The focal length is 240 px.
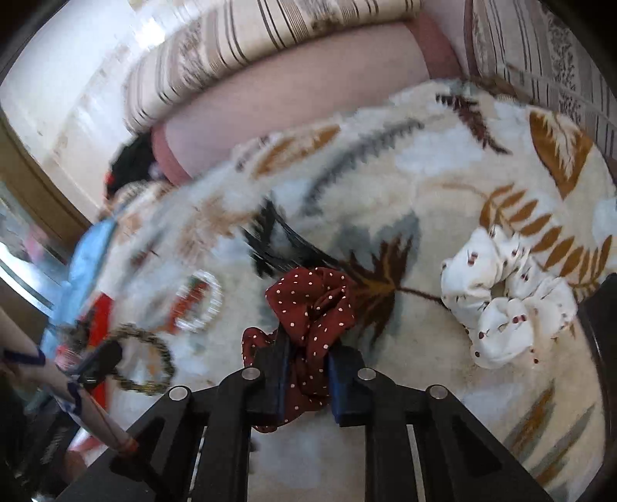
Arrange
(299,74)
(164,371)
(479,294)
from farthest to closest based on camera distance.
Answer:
(299,74), (164,371), (479,294)

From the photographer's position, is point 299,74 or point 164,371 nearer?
point 164,371

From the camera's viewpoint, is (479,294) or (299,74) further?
(299,74)

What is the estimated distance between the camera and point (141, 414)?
0.170 meters

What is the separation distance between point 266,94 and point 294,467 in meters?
0.565

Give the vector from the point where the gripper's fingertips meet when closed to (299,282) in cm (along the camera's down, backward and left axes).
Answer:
(-2.7, 0.0, 0.4)

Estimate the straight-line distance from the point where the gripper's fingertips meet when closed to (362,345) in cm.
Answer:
4.2

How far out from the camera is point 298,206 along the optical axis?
0.821ft

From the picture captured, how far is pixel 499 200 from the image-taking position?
0.147 m

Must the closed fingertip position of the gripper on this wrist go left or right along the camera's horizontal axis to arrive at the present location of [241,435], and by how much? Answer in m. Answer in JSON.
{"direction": "left", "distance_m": 0.018}

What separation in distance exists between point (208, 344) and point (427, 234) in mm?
209

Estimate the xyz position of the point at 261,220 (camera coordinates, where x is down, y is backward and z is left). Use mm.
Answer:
(-41, -206, 38)

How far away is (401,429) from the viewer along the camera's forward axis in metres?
0.050

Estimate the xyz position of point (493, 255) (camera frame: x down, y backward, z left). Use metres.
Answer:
(-0.006, -0.100, -0.104)

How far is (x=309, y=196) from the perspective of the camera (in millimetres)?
253

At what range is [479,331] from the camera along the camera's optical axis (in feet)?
0.286

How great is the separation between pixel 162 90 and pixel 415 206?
0.551 m

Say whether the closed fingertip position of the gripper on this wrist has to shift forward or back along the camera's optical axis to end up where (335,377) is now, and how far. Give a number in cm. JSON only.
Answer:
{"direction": "back", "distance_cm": 5.0}

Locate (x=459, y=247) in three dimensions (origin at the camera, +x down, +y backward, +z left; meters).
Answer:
(-0.014, -0.147, -0.114)

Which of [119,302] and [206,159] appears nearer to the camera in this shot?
[119,302]

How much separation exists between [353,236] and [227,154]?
1.454 feet

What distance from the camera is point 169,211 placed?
42.3cm

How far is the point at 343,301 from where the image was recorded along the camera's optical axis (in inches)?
4.59

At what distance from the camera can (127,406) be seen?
0.595ft

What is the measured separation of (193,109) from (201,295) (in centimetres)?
46.3

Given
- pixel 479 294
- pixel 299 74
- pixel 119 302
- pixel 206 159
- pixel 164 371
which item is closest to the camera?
pixel 479 294

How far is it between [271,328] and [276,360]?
9.2 cm
